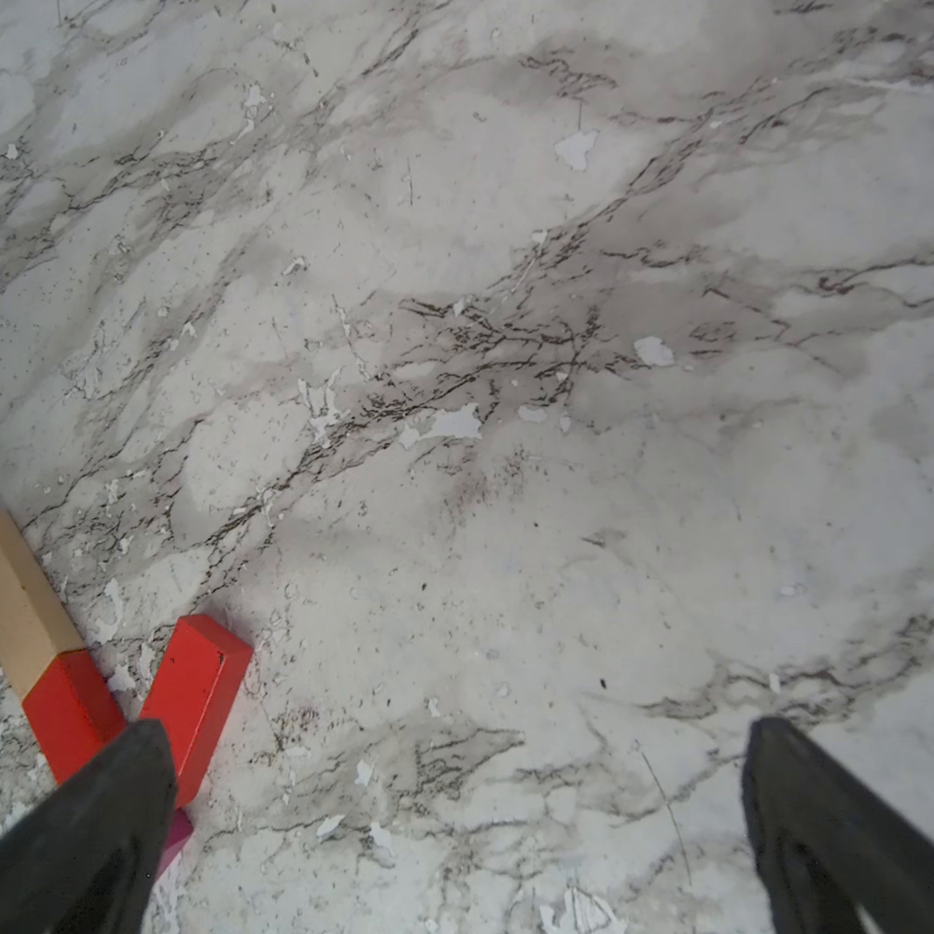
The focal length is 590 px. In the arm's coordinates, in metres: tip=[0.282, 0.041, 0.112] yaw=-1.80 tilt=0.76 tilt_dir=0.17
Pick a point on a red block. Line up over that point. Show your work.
Red block: at (202, 669)
Spot straight below the gripper: (559, 663)
Error right in the image: about -0.133 m
Error up in the image: about -0.008 m
Image right, in the arm's axes = (cos(yaw), sin(yaw)) = (cos(-1.80), sin(-1.80)) = (-0.227, -0.974)
Image up, in the arm's axes = (-sin(yaw), cos(yaw)) = (0.974, -0.227)
Move = error right * image right + error up * image up = -0.133 * (-0.227, -0.974) + (-0.008) * (0.974, -0.227) = (0.022, 0.131) m
New position = tip + move = (0.282, 0.041) + (0.022, 0.131) = (0.304, 0.172) m
Distance to move = sqrt(0.022^2 + 0.131^2) = 0.133 m
Lined up before the move (within 0.02 m)? 0.133 >= 0.02, so no
